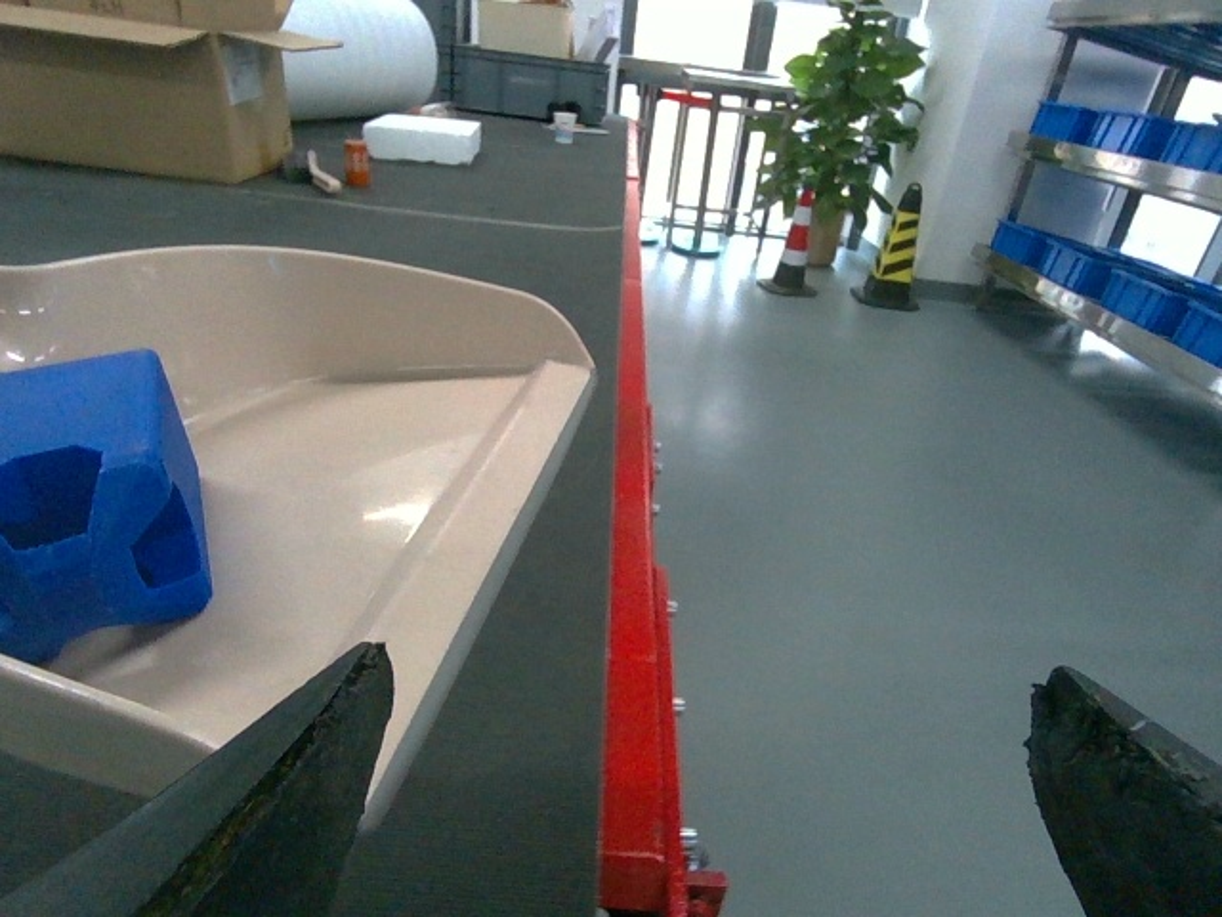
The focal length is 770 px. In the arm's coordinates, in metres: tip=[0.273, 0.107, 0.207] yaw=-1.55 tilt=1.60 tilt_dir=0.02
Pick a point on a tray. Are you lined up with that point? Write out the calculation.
Tray: at (384, 440)
Spot straight below the gripper: below the picture
Error right in the picture ≈ -0.099 m
Error up in the picture ≈ 0.187 m
Picture right, in the arm's axes = (cos(yaw), sin(yaw)) = (cos(-1.55), sin(-1.55)) = (0.021, -1.000)
Picture up, in the arm's axes = (-sin(yaw), cos(yaw)) = (1.000, 0.021)
Move = error right × picture right + error up × picture up = -0.099 × (0.021, -1.000) + 0.187 × (1.000, 0.021) = (0.185, 0.103) m
Target = tip + move = (0.273, 0.107) + (0.185, 0.103) = (0.458, 0.210) m
Length of the move = √(0.185² + 0.103²) = 0.212 m
Lined up (within 0.02 m)? 0.212 ≥ 0.02, so no
